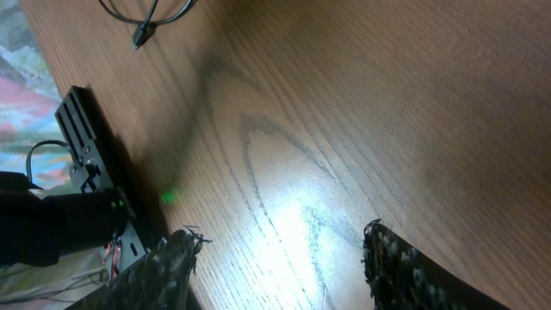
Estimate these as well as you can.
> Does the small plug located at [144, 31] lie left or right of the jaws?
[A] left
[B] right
A
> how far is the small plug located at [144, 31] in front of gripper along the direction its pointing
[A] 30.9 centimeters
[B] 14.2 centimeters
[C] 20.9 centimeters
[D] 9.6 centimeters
A
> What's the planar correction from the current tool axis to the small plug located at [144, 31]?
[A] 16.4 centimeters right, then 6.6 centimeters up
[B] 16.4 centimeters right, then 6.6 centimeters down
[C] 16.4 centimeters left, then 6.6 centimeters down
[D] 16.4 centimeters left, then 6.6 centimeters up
D
